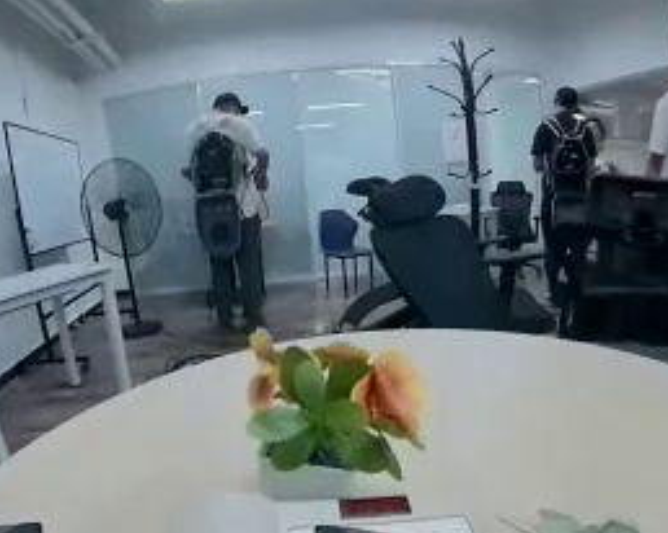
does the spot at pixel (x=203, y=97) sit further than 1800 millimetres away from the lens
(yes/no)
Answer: yes
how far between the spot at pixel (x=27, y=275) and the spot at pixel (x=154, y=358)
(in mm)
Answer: 1082 millimetres
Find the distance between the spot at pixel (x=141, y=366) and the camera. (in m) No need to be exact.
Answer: 2.28 metres
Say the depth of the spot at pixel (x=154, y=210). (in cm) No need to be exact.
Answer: 293 centimetres
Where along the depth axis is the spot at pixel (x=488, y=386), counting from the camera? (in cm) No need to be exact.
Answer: 48 centimetres
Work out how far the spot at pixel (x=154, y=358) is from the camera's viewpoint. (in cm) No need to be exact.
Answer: 241 centimetres
